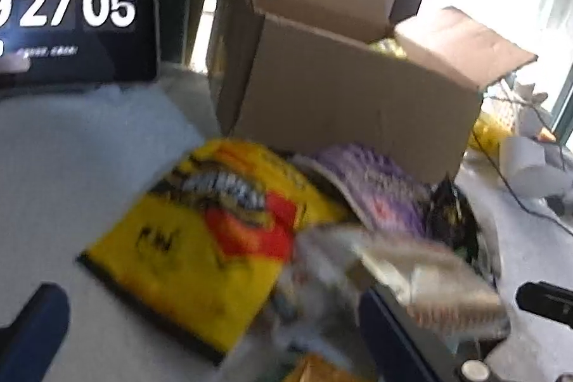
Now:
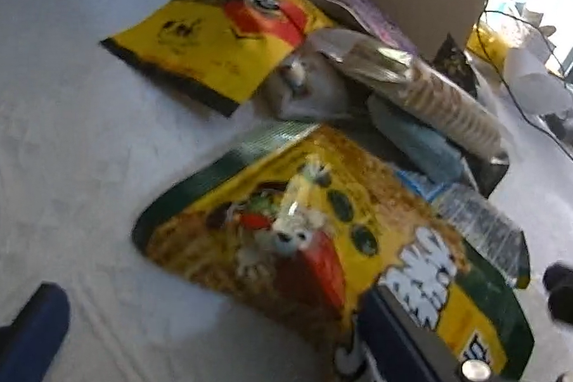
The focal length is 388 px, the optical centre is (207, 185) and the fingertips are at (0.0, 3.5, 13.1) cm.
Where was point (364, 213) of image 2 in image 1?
out of view
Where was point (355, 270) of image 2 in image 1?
out of view
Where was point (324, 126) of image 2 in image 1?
[313, 358]
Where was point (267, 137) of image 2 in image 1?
out of view
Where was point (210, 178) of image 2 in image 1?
out of view
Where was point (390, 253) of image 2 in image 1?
out of view
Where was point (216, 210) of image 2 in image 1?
out of view
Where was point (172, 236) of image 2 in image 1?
out of view
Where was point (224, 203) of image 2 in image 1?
out of view
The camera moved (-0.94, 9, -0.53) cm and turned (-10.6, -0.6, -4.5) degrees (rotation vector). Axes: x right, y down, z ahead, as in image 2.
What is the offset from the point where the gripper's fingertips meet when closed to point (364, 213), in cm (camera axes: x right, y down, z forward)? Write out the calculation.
In image 1: out of view, so can't triangulate
Depth by eye ≈ 15.8 cm
Right of the camera ≈ 6.8 cm
Down from the camera ≈ 1.2 cm
Offset = (right, down, depth) - fingertips = (6.8, 1.2, 15.8) - (0.0, 3.5, 13.1) = (6.8, -2.3, 2.7) cm
Between the fingers? no
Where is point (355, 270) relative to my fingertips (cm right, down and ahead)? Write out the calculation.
In image 1: out of view, so can't triangulate
Depth by eye ≈ 13.8 cm
Right of the camera ≈ 5.7 cm
Down from the camera ≈ 3.3 cm
Offset = (right, down, depth) - fingertips = (5.7, 3.3, 13.8) - (0.0, 3.5, 13.1) = (5.7, -0.2, 0.7) cm
Between the fingers? no
